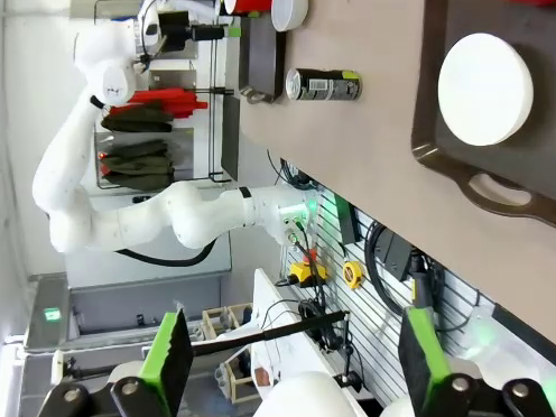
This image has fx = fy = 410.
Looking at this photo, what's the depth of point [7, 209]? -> around 12.4 ft
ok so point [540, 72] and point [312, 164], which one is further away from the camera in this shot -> point [312, 164]
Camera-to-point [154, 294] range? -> around 15.2 ft
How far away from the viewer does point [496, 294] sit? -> around 1.4 ft
